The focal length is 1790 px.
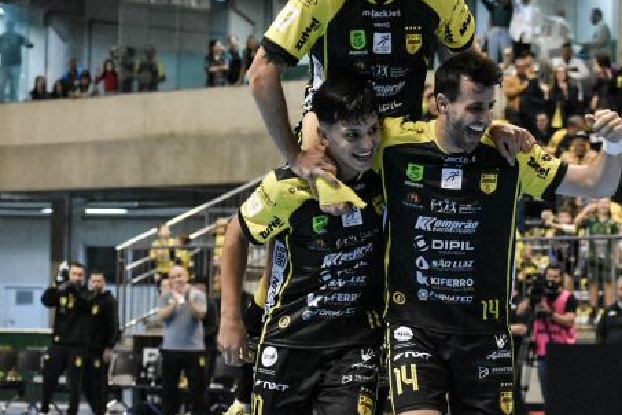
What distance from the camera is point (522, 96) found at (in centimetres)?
2758

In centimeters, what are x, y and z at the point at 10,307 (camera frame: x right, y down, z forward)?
(-700, 231, 4205)

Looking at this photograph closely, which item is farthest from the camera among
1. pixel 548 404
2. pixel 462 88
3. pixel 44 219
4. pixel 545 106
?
pixel 44 219

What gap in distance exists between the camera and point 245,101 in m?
35.6

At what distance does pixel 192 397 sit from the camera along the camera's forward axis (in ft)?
75.7

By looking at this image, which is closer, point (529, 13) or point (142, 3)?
point (529, 13)

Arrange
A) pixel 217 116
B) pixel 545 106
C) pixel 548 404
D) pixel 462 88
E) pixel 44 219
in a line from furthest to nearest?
pixel 44 219 → pixel 217 116 → pixel 545 106 → pixel 548 404 → pixel 462 88

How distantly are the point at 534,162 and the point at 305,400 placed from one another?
1.52 meters

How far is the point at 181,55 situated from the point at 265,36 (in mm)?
29529

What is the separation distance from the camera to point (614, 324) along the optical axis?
2190 centimetres

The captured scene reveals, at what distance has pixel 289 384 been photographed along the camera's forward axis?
326 inches

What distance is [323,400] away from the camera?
8.17m

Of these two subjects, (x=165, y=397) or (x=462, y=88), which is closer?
(x=462, y=88)

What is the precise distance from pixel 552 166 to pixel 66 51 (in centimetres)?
3270

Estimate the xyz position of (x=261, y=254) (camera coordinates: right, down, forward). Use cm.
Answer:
(-81, 77, 2944)

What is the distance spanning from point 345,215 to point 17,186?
32.3 m

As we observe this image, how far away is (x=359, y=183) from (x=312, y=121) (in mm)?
364

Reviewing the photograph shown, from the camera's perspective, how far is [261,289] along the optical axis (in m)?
9.13

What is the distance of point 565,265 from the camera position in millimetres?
24588

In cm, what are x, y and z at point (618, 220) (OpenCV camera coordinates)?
(422, 18, 2452)

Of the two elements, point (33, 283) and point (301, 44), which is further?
point (33, 283)

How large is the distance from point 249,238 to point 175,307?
14482mm

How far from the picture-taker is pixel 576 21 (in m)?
31.7
